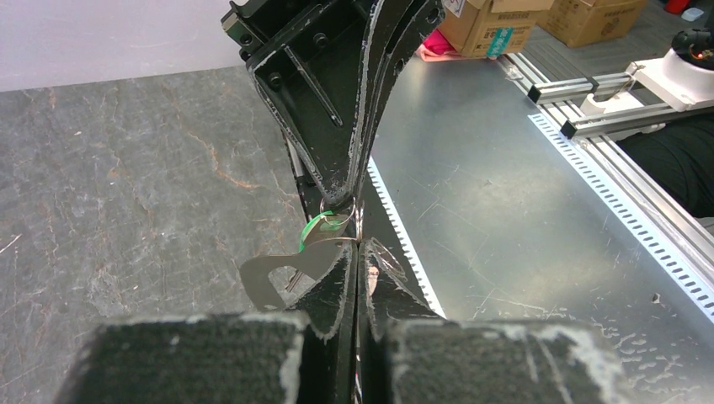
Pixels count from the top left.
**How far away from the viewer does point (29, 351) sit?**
39.2 cm

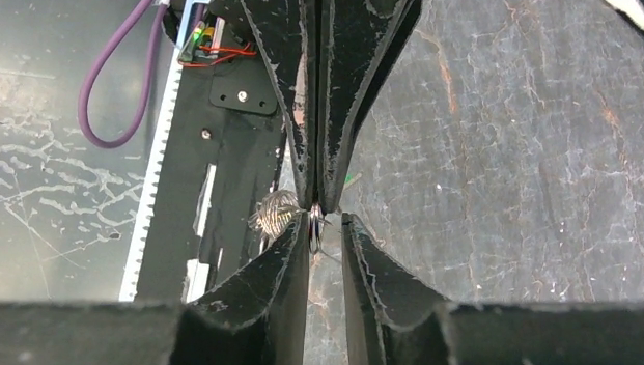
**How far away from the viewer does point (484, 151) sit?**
45.7 cm

